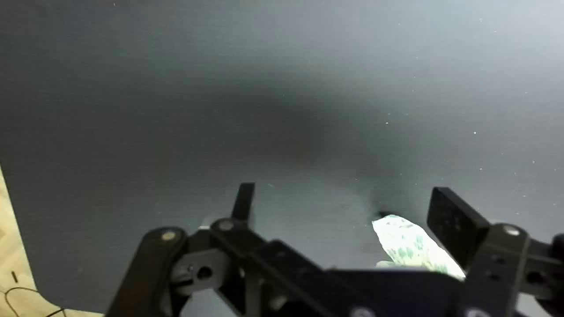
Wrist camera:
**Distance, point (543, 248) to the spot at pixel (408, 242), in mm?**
353 mm

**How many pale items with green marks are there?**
one

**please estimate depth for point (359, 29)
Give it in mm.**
401 mm

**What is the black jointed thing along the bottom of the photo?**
a robot gripper

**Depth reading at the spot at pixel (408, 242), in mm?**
447 mm

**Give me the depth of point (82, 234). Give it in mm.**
578 mm

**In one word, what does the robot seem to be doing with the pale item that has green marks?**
grasping

